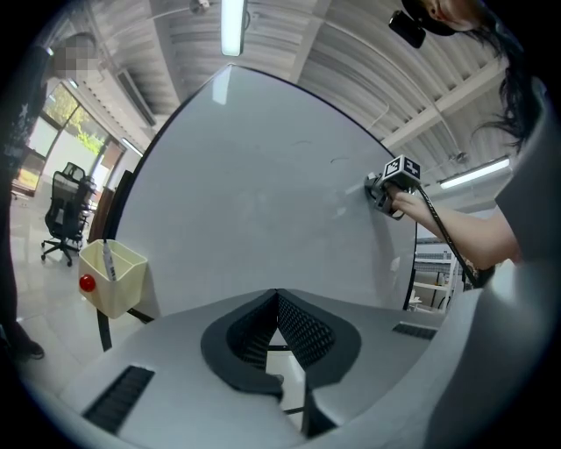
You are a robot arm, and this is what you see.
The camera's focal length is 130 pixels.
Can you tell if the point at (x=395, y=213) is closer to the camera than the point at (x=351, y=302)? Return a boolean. True
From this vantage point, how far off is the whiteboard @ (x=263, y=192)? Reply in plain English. Approximately 0.310 metres.
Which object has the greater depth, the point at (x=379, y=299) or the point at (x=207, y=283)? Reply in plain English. the point at (x=379, y=299)
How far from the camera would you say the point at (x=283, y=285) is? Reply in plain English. It's roughly 0.306 metres from the lens.
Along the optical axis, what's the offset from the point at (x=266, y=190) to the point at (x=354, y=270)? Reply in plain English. Depth difference is 0.066 metres.
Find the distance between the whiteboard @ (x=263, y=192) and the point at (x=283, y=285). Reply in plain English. Best guess: 0.231 metres.
